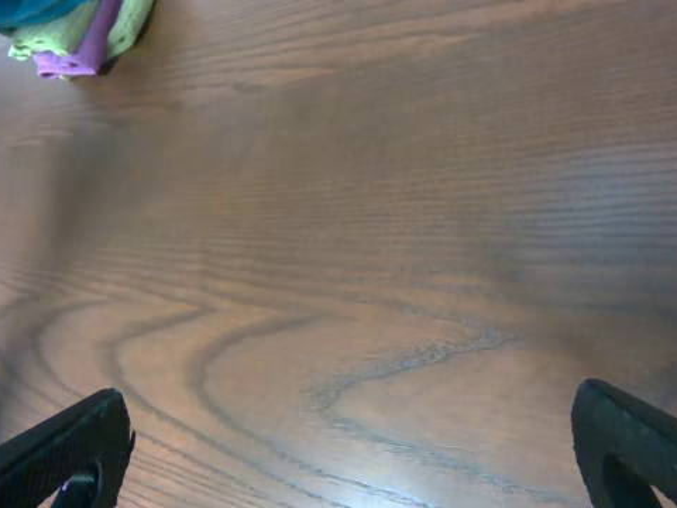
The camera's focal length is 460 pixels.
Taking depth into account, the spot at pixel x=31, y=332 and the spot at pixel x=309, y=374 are 30.0 cm apart.
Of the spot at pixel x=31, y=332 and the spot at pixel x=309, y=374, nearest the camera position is the spot at pixel x=309, y=374.
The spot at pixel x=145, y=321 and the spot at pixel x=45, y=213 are 23.1 cm apart.
